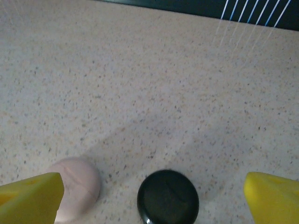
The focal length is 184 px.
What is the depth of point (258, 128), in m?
0.21
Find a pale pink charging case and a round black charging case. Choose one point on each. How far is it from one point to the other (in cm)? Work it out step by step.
Pale pink charging case: at (77, 184), depth ≈ 14.4 cm
Round black charging case: at (168, 198), depth ≈ 13.8 cm
Gap in the image plane ≈ 7.2 cm
Depth gap = 14.4 - 13.8 = 0.6 cm
Total distance = √(gap in the image plane² + depth gap²) = √(7.2² + 0.6²) = 7.2 cm
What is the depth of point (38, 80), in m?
0.24
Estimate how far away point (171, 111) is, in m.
0.22
